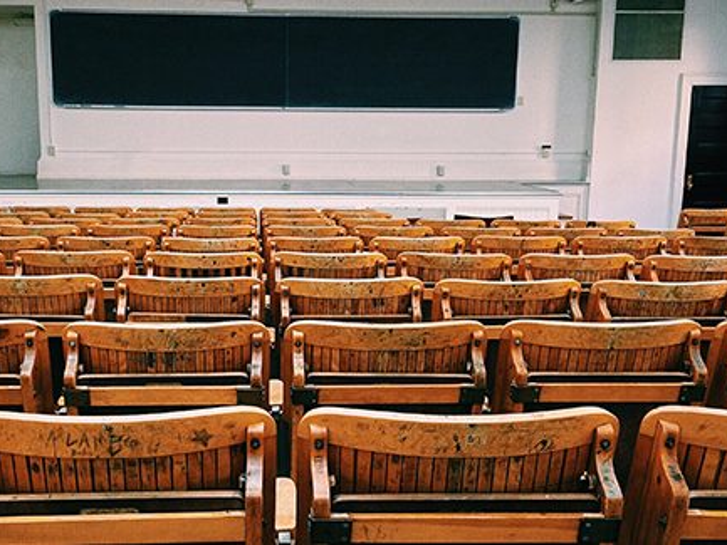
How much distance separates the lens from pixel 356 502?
1.48 metres

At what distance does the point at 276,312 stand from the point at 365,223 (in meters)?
2.40

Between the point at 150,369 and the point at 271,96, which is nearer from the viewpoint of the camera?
the point at 150,369

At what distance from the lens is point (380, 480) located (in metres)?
1.52

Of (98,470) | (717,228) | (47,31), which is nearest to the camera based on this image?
(98,470)

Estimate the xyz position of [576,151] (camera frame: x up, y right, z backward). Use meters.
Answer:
(1.64, 2.88, -11.14)

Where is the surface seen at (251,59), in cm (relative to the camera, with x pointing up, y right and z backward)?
(279, -147, -1047)

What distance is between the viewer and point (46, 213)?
607 centimetres

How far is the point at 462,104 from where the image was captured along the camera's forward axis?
10883 mm

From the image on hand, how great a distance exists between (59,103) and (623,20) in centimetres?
737

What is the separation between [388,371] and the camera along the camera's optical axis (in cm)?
227

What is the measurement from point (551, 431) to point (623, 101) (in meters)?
10.1

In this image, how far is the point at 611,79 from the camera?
1074 centimetres

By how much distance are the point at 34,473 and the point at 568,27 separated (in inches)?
420

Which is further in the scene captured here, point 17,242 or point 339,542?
point 17,242

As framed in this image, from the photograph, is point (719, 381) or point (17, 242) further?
point (17, 242)

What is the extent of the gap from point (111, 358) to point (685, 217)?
19.0 ft

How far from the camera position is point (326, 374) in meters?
2.22

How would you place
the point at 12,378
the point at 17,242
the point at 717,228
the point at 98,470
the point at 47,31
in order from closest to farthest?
the point at 98,470, the point at 12,378, the point at 17,242, the point at 717,228, the point at 47,31

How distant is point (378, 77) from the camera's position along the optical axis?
35.2 feet

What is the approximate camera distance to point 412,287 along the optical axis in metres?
2.93

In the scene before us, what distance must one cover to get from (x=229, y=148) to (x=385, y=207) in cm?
260

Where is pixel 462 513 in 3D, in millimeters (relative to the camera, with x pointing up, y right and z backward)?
(-436, 178, -1469)
